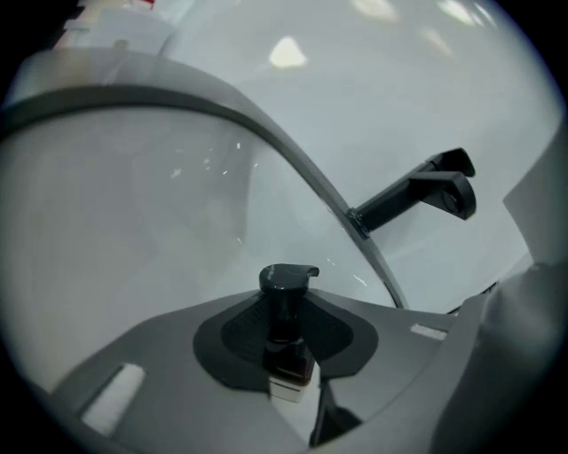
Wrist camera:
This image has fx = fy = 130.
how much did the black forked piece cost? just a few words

can't tell from a photo

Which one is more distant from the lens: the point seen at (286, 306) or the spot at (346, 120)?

The spot at (346, 120)

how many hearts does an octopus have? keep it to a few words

three hearts

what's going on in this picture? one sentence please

it's a fisheye close-up of glossy white surfaces with a curved grey rim, a black forked piece sticking out on the right and a black upright piece on a grey panel near the bottom.

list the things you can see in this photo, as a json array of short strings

["glossy white surface", "curved grey rim", "black forked piece", "black upright piece with a rounded top", "grey panel"]

